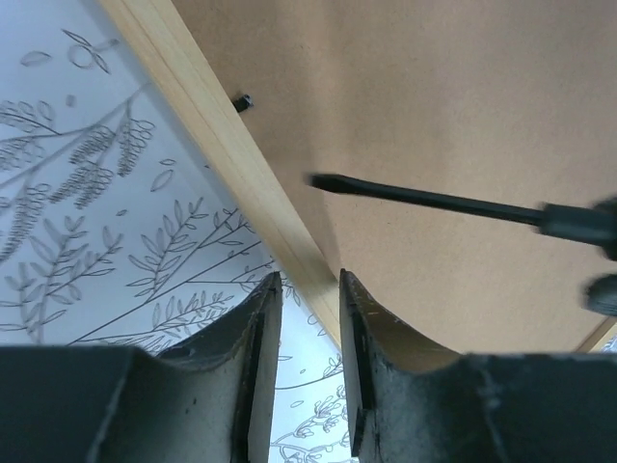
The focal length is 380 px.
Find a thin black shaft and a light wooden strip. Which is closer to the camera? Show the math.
Thin black shaft: at (331, 182), depth ≈ 14.0 cm
Light wooden strip: at (150, 24), depth ≈ 9.8 cm
Depths: 9.8 < 14.0
Answer: light wooden strip
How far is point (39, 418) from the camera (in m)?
0.030
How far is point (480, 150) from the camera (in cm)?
17.9
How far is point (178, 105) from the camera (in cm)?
10.8
